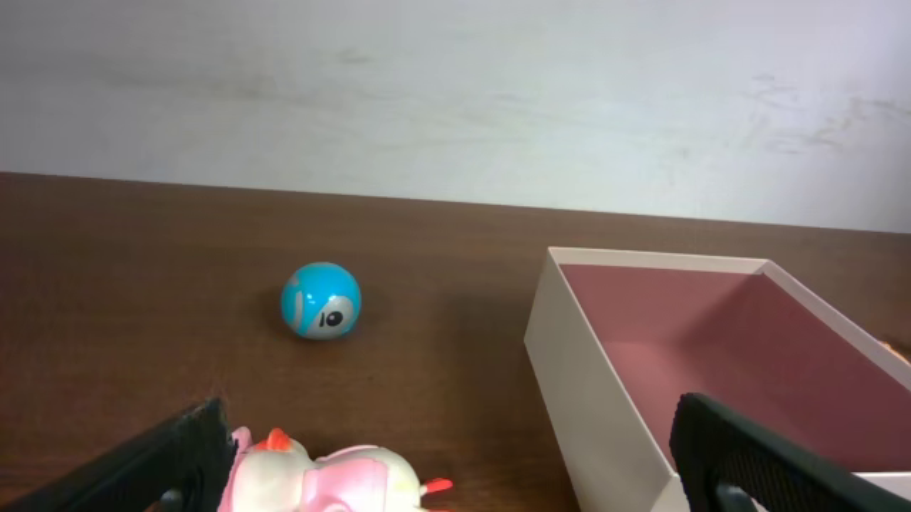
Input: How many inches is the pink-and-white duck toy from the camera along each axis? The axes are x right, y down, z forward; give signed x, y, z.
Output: (-2.2, 4.0, 8.3)
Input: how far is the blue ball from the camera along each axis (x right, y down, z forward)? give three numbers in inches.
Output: (-3.8, 1.3, 13.0)
